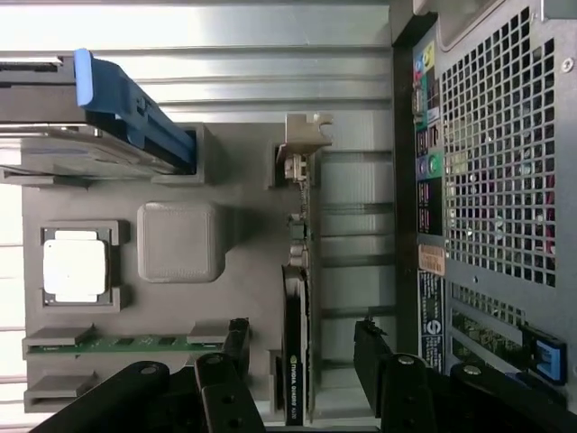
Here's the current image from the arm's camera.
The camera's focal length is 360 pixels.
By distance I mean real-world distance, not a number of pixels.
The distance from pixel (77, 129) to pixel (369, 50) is 9 inches.
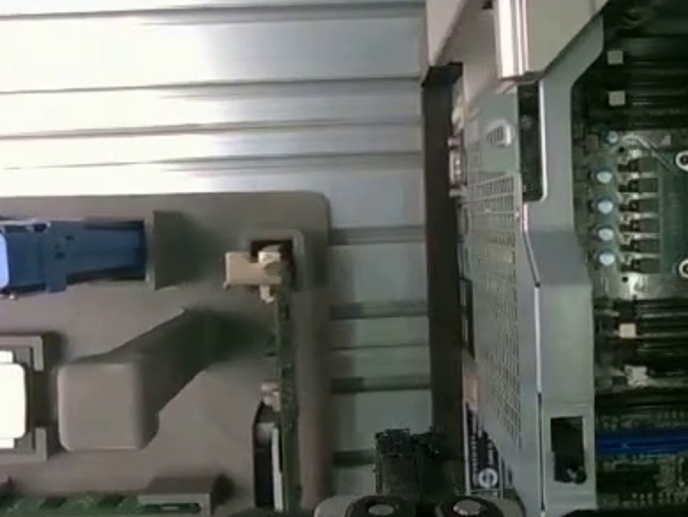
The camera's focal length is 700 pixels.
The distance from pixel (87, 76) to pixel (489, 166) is 10 inches.
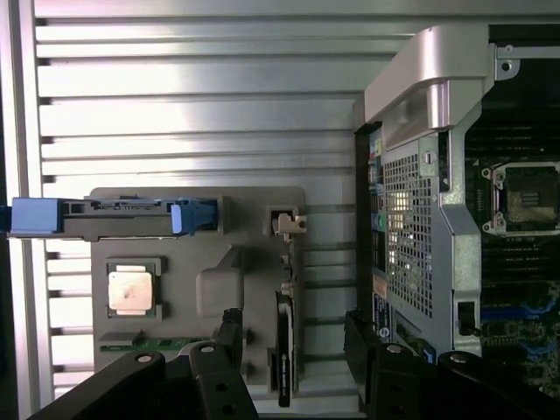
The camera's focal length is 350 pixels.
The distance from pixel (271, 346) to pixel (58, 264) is 9 inches.
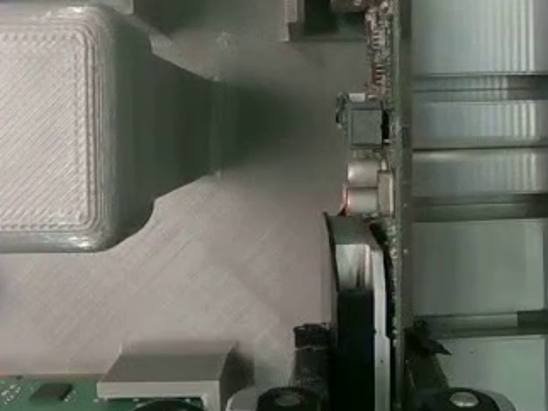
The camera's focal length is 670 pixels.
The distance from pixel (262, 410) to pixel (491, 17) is 6 inches.
